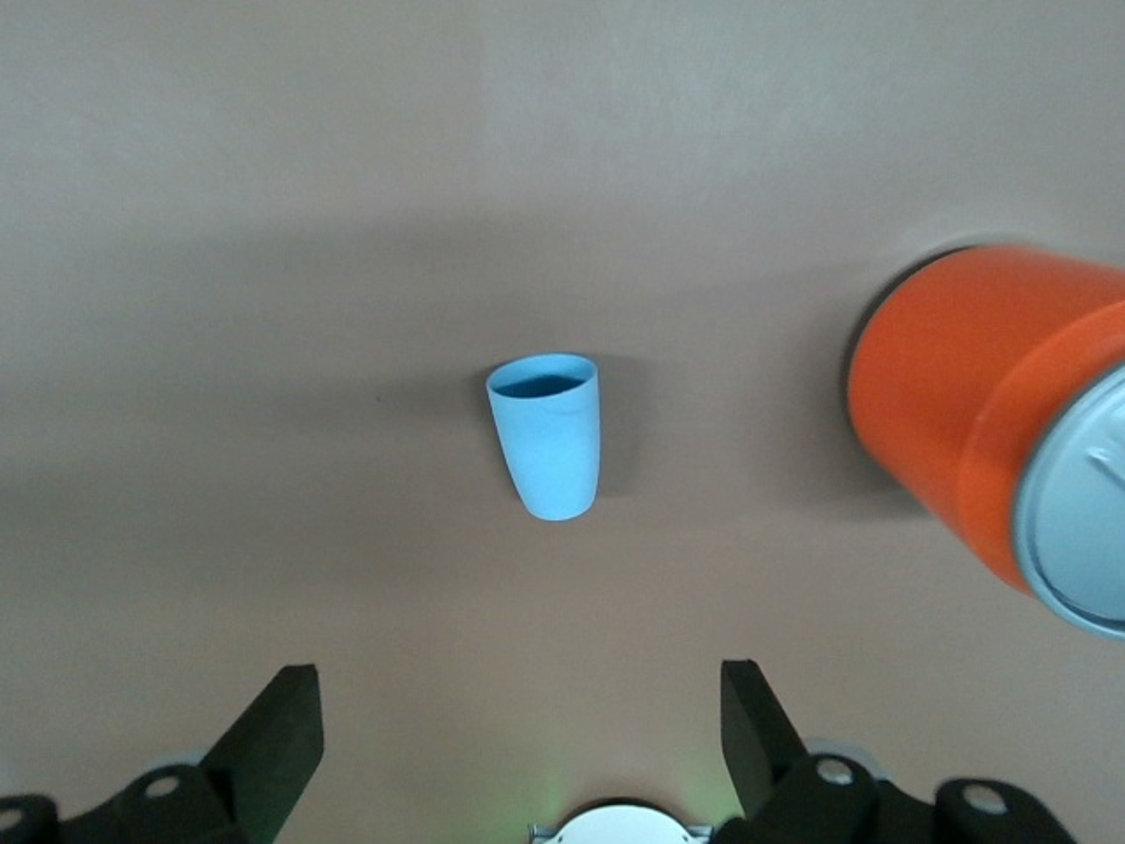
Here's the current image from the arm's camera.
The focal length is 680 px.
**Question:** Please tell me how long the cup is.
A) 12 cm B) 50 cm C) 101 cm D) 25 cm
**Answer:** A)

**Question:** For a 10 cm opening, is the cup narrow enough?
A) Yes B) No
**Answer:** A)

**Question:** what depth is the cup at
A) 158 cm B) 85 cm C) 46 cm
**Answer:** C)

